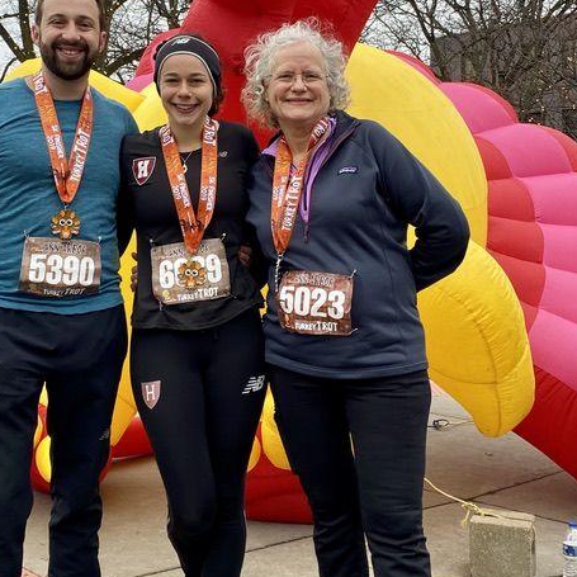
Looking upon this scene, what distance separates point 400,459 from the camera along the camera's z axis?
281 cm

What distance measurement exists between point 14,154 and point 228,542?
1.33 metres

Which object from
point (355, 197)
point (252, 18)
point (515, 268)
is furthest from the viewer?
point (515, 268)

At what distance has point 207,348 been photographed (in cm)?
293

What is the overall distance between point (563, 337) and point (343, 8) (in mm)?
1993

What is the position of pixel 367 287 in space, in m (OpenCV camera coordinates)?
(0.22, -0.01, 2.79)

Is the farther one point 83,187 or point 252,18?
point 252,18

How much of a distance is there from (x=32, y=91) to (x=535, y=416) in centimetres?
314

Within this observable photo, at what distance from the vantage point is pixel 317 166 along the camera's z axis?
286cm

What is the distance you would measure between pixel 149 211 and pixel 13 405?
685mm

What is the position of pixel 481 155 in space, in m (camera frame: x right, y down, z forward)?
(1.03, -0.72, 5.33)

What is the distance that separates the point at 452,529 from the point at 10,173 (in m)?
3.16

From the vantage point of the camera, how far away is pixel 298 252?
2.83 metres

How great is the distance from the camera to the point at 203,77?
9.65ft

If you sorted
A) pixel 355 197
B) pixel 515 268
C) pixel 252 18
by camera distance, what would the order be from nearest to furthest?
pixel 355 197
pixel 252 18
pixel 515 268

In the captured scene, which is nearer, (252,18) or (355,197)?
(355,197)

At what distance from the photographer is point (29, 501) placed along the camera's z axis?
2973mm

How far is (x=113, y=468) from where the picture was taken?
582cm

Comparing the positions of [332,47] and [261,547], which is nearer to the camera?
[332,47]

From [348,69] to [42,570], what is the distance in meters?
2.54

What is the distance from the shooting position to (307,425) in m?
2.92

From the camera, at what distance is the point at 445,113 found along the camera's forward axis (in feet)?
15.4

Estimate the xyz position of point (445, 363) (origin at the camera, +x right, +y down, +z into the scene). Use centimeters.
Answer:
(66, 31, 427)
